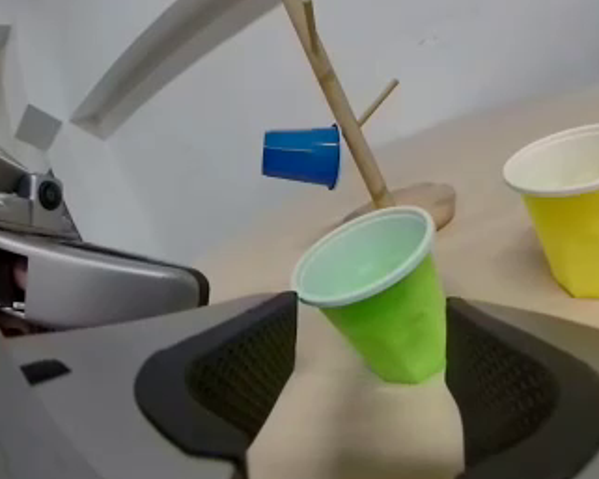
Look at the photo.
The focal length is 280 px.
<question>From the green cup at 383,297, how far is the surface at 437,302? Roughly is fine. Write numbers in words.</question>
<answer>Four centimetres.</answer>
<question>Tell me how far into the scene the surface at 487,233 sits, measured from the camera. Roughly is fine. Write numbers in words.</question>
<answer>Twenty centimetres.</answer>
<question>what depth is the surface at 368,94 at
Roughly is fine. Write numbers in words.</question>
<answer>Seventy-six centimetres.</answer>
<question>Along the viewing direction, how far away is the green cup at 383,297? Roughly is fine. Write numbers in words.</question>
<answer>Eleven centimetres.</answer>
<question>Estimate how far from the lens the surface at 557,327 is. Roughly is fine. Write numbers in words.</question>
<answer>Six centimetres.</answer>
